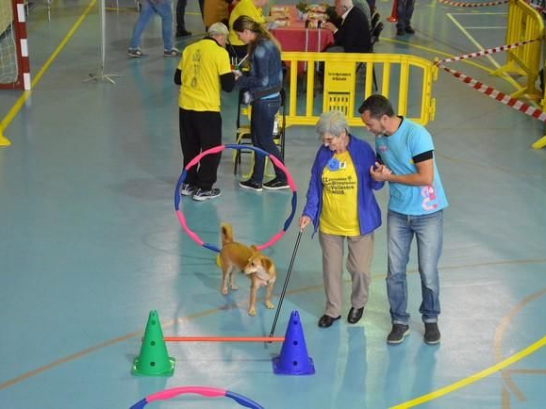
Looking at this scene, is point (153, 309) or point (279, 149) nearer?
point (153, 309)

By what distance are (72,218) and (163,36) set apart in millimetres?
8941

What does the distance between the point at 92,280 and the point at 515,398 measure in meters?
4.07

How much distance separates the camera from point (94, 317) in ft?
26.6

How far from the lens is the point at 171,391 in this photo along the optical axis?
536 cm

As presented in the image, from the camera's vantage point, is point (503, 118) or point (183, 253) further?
point (503, 118)

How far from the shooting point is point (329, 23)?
16217 millimetres

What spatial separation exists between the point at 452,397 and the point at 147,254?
12.2 feet

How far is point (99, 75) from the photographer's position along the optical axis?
16.8 metres

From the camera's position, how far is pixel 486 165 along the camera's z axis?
40.5ft

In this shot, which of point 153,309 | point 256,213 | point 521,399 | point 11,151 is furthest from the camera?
point 11,151

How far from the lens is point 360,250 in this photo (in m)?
7.87

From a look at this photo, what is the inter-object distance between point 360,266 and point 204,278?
5.83ft

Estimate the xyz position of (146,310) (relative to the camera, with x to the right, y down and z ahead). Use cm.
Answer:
(-113, 95, 828)

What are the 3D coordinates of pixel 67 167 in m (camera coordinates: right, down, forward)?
(-2.68, -0.49, 12.04)

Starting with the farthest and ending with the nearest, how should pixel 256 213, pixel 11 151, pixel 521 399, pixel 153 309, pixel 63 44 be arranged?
pixel 63 44 > pixel 11 151 > pixel 256 213 > pixel 153 309 > pixel 521 399

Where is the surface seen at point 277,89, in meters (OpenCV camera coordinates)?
(0.06, -1.36, 10.84)

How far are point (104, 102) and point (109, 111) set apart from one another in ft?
1.95

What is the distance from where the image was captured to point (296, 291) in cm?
875

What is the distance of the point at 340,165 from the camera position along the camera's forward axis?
7.57 m

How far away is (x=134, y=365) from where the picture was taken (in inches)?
289

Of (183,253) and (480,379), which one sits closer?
(480,379)

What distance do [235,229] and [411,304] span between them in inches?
96.4
